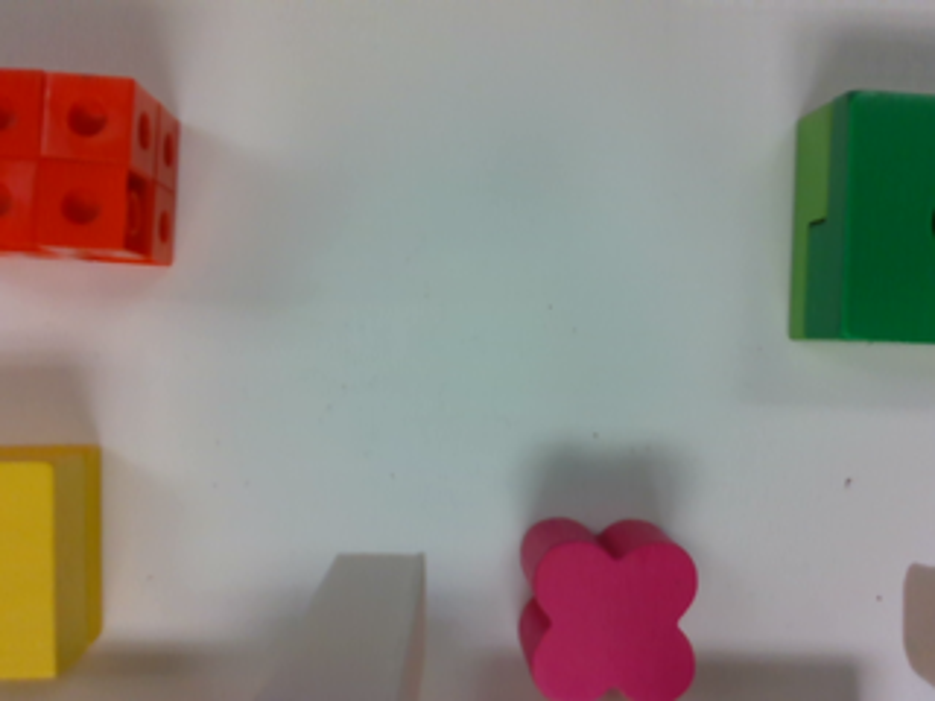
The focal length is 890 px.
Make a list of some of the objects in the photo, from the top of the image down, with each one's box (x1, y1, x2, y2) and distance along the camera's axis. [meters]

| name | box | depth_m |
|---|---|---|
| red cube block | [0, 70, 44, 158] | 0.196 |
| red cube block | [41, 73, 161, 178] | 0.200 |
| green block | [789, 91, 935, 342] | 0.216 |
| red cube block | [155, 108, 181, 193] | 0.224 |
| red cube block | [0, 161, 38, 251] | 0.196 |
| red cube block | [35, 161, 158, 263] | 0.199 |
| red cube block | [149, 187, 175, 266] | 0.224 |
| yellow block | [0, 447, 102, 681] | 0.205 |
| pink flower-shaped block | [520, 520, 698, 701] | 0.215 |

